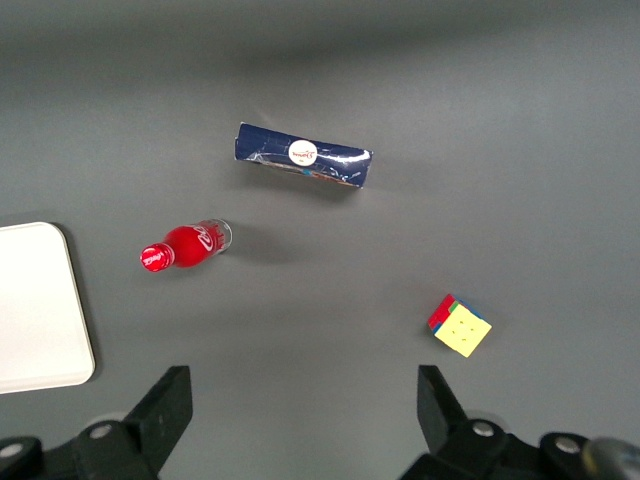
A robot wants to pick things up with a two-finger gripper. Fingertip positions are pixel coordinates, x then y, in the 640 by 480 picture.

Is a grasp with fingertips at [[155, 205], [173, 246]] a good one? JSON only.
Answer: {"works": false, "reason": "finger_hits_object"}

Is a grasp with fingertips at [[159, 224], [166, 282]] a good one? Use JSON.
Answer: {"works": true}

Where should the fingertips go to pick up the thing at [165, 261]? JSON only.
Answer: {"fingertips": [[156, 233], [173, 274]]}

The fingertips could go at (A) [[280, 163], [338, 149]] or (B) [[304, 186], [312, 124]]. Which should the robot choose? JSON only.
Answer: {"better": "B", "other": "too_narrow"}

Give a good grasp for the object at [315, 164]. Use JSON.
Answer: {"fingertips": [[298, 179], [309, 131]]}

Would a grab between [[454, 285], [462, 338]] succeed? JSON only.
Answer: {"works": false, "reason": "finger_hits_object"}

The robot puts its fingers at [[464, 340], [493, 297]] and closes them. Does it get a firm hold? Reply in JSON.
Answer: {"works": false, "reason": "finger_hits_object"}

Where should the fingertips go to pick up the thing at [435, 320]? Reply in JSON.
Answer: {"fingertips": [[442, 344], [470, 301]]}

